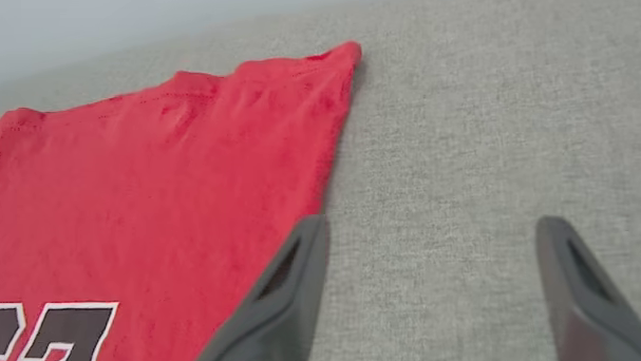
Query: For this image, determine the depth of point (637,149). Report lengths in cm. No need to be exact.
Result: 19 centimeters.
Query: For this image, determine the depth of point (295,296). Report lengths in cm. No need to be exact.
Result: 8 centimeters.
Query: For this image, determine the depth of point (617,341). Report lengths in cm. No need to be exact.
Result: 7 centimeters.
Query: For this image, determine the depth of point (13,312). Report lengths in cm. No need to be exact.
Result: 28 centimeters.
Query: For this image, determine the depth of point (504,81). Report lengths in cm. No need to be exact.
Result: 25 centimeters.
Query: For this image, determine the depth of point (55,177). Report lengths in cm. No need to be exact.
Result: 35 centimeters.
